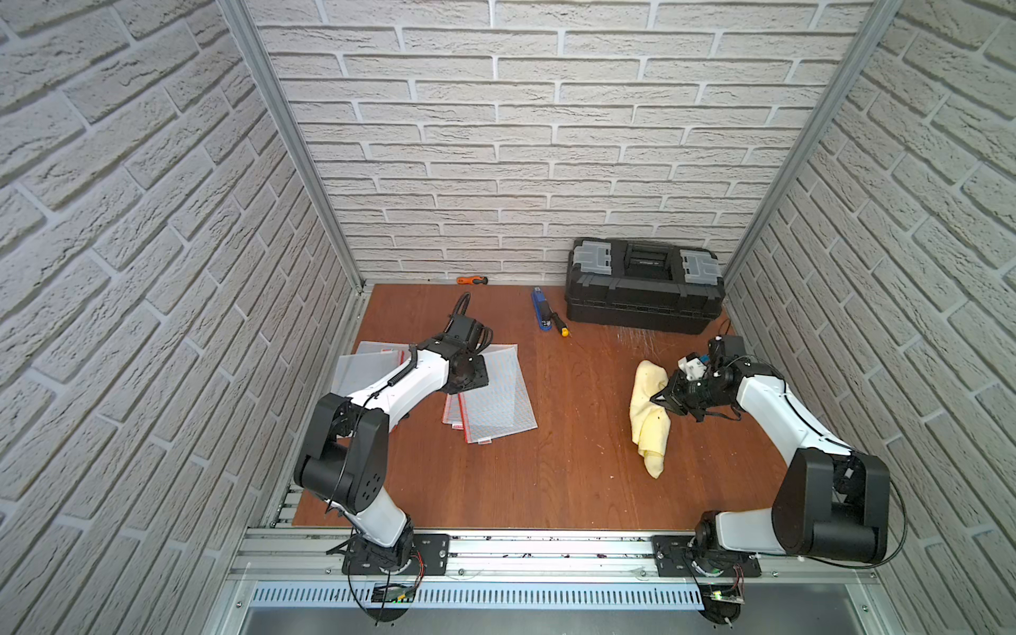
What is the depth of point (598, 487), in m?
0.84
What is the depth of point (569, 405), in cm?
96.4
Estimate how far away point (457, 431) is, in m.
0.92
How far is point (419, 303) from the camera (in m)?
1.18
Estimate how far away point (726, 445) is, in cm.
91.4
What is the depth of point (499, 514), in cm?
80.8
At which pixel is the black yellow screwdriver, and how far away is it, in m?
(563, 330), 1.085 m
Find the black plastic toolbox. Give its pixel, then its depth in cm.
(664, 290), 98.7 cm
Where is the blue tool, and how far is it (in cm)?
(544, 316), 109.1 cm
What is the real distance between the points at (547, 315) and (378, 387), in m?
0.63
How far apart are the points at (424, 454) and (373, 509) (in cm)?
34.3
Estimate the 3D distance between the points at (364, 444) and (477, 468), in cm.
46.1
